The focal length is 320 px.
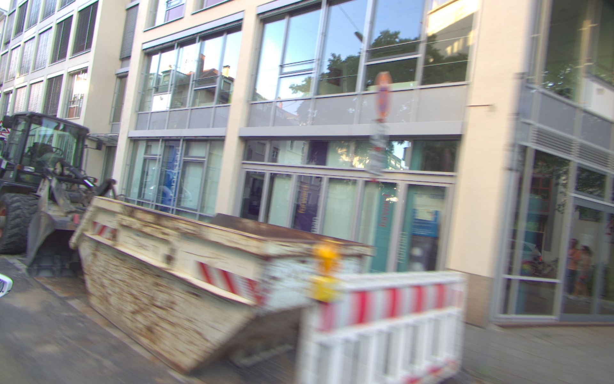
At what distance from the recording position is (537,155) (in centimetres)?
609

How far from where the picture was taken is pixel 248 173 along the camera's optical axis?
876cm

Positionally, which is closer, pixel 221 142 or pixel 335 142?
pixel 335 142

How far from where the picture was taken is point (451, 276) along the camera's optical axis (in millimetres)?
5449

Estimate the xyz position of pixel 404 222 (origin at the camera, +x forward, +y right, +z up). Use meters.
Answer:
(6.37, 1.94, -0.43)

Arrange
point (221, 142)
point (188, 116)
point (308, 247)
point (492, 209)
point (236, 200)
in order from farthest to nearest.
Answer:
point (188, 116), point (221, 142), point (236, 200), point (492, 209), point (308, 247)

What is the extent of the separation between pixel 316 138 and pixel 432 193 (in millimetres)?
2792

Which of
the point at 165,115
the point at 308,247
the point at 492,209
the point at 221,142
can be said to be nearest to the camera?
the point at 308,247

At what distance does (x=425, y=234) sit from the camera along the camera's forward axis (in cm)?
624

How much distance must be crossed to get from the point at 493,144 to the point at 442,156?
2.17m

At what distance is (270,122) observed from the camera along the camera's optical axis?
8.45 meters

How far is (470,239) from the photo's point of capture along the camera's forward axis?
535 cm

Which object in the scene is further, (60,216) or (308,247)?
(60,216)

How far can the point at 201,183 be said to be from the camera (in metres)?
9.76

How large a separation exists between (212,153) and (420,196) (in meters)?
6.47

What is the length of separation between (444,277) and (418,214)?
1.23 m

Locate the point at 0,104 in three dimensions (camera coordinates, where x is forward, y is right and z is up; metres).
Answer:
(23.64, -23.05, 6.96)

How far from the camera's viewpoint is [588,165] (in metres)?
6.18

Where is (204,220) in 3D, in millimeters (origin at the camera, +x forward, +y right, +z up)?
(9909, -3275, -588)

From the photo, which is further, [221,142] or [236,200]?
[221,142]

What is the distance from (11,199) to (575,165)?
10.2 m

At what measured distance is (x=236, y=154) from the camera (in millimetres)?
8850

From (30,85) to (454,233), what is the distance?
2581 cm
